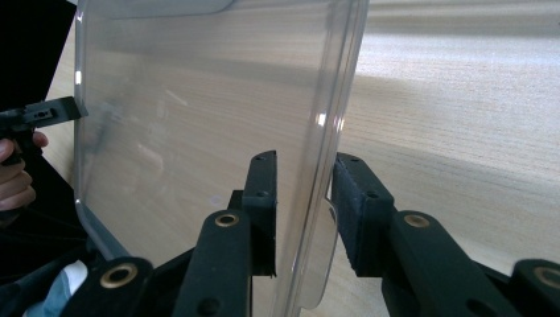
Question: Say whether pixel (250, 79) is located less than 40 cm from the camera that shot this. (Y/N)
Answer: Y

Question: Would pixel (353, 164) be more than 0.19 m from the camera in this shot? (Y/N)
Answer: N

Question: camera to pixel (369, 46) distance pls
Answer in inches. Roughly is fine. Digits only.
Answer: 6

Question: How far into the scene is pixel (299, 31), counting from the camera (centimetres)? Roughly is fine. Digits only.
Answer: 19

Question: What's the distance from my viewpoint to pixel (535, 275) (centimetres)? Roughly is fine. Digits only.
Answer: 5

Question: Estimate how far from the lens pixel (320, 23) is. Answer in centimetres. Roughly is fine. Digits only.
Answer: 18

